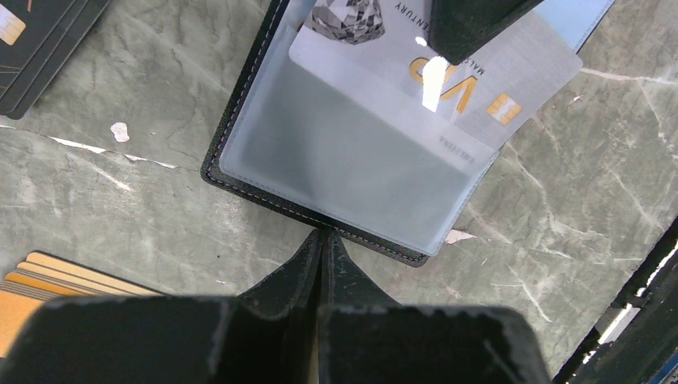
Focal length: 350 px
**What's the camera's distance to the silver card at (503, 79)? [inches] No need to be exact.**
5 inches

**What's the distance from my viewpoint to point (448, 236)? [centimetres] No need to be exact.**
16 centimetres

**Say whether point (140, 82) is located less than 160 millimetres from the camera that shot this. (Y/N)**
Y

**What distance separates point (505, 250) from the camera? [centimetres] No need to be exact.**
17 centimetres

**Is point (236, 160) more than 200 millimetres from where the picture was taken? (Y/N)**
N

